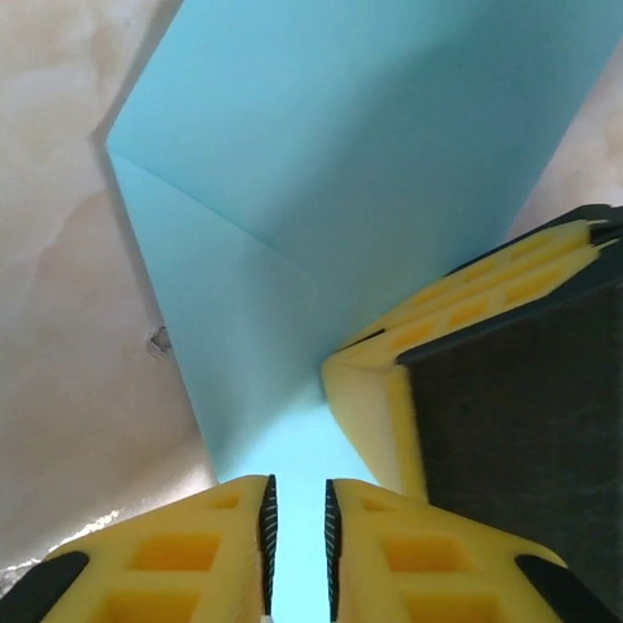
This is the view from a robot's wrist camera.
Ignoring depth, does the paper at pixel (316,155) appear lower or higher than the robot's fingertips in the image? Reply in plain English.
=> The paper at pixel (316,155) is higher in the image.
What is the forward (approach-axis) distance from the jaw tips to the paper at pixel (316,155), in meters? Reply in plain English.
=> Along the tool axis, the paper at pixel (316,155) sits beyond the tool tip by 0.051 meters.
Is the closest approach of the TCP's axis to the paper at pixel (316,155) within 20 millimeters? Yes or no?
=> No.
